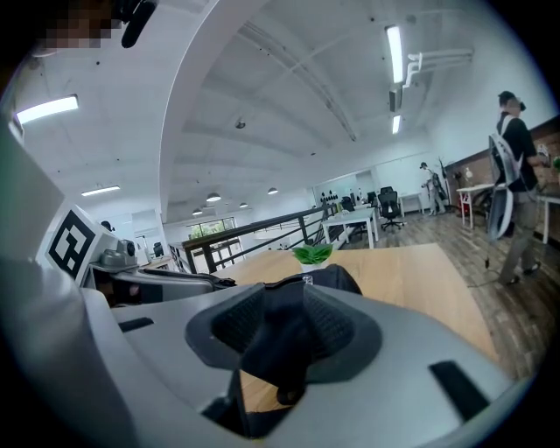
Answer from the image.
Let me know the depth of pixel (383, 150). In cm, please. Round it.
397
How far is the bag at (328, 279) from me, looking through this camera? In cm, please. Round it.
16
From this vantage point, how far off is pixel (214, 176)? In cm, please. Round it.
497
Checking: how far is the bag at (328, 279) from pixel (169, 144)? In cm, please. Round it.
191
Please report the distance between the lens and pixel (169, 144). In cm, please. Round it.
112
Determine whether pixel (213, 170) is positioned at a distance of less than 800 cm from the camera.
yep
